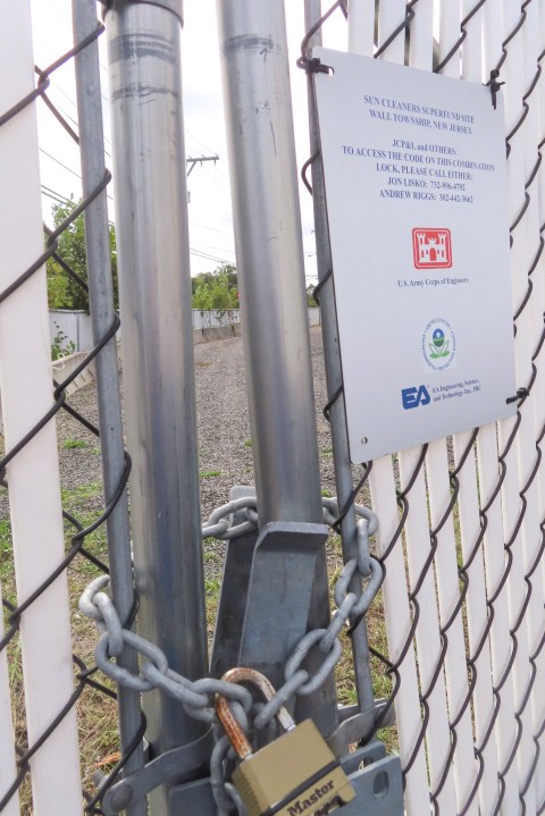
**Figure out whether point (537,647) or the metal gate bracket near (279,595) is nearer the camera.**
The metal gate bracket near (279,595).

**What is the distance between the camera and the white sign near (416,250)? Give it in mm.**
659 mm.

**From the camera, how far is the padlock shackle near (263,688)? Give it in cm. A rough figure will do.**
55 cm.

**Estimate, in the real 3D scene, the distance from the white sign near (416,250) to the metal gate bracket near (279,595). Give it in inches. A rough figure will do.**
10 in.

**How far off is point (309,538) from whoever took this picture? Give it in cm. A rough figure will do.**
57 cm.

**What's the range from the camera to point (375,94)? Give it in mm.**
626 mm.

